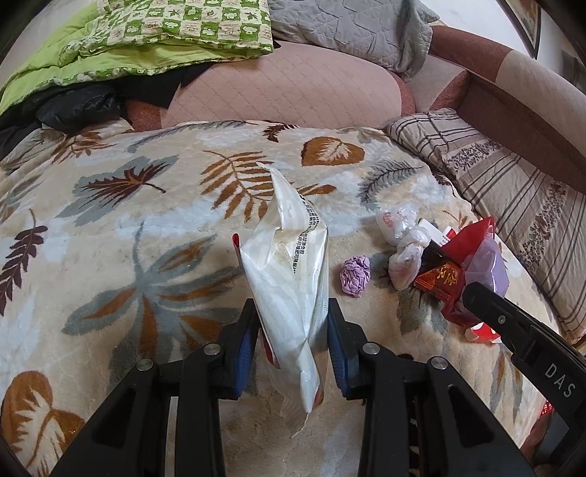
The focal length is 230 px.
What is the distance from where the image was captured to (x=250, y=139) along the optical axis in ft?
1.141

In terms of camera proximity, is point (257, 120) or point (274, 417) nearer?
point (274, 417)

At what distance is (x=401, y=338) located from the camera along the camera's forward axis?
6.44 inches

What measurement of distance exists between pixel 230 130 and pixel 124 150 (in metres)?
0.190

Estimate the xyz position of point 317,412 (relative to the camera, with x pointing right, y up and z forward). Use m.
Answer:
(0.016, -0.109, 0.114)

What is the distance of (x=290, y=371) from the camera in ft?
0.274

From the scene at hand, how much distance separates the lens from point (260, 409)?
0.359 feet

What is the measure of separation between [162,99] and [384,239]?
1.567 feet

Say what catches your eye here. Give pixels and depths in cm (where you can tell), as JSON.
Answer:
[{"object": "leaf-pattern blanket", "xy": [143, 220], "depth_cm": 18.5}, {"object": "pink cushion", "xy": [293, 86], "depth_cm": 42.4}, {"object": "crumpled white wrapper", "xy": [289, 266], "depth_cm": 9.5}, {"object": "green quilt", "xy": [143, 34]}, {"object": "ball", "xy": [355, 275], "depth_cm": 18.5}, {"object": "knotted white plastic bag", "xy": [407, 243], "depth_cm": 20.7}]

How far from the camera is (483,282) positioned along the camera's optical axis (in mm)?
108

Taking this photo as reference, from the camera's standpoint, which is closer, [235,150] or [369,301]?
[369,301]

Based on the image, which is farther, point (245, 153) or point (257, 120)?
point (257, 120)

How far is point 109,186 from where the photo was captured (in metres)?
0.212

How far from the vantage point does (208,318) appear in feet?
0.478

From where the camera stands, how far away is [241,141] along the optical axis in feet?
1.104

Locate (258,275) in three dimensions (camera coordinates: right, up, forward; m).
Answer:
(-0.014, -0.015, 0.089)

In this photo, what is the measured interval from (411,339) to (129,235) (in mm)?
265

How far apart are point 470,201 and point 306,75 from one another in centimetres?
45.4
